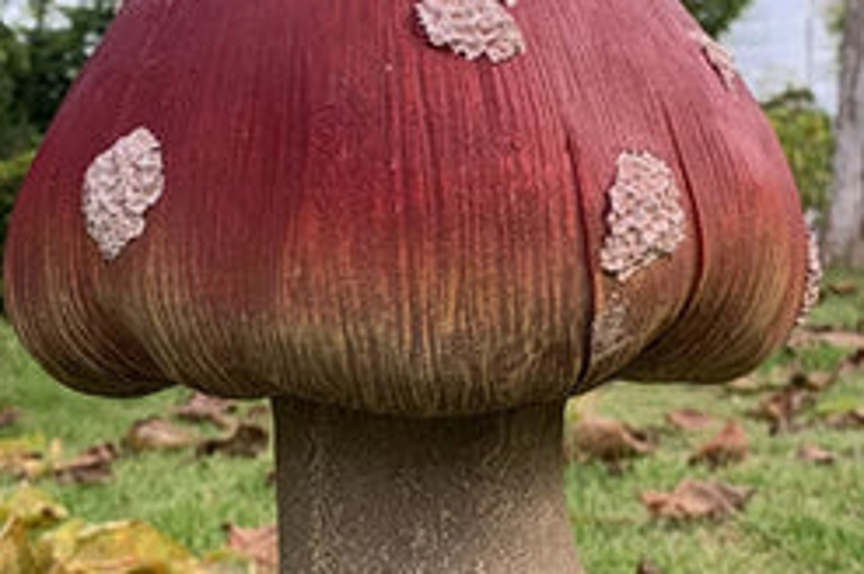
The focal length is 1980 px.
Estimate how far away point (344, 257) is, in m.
0.471
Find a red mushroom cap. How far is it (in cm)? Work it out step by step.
Location: (400, 124)
Endpoints: (57, 117), (771, 138)
Span in the image = sqrt((771 - 57)^2 + (138 - 117)^2) = 714 px
True span: about 17.6 cm
Distance = focal length * true span / span in the image = 1980 * 17.6 / 714 = 48.8 cm
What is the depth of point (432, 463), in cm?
52.8
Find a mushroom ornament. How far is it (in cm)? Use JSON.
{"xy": [418, 369], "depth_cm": 47.7}
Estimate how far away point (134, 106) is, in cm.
50.0
